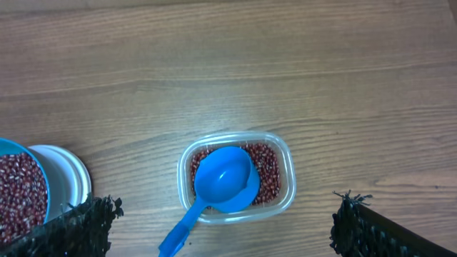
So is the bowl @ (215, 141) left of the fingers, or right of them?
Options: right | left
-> left
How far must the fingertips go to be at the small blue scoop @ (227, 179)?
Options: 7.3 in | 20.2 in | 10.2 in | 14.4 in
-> 7.3 in
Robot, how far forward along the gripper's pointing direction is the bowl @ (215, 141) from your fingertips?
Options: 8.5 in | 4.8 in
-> 8.5 in
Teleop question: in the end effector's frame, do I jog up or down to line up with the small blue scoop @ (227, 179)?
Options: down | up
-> down
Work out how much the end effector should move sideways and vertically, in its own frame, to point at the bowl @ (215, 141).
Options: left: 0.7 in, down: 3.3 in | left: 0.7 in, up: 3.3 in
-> left: 0.7 in, down: 3.3 in
